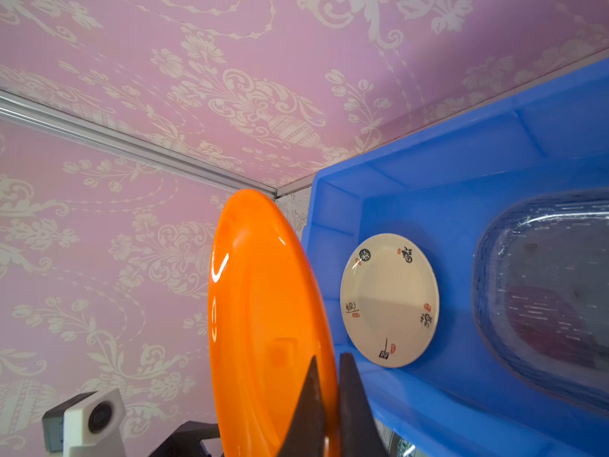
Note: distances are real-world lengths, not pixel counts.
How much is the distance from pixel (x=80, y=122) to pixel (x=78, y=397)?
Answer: ~20.3 in
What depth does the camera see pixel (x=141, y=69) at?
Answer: ~14.8 in
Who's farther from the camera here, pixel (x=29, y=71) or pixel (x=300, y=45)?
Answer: pixel (x=29, y=71)
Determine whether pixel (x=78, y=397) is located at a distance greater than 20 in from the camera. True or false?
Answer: false
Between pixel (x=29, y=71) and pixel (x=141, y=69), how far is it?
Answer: ~8.2 in
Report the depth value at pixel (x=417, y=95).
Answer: ~12.3 in
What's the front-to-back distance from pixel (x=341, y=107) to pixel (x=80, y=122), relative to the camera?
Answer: ~7.3 in
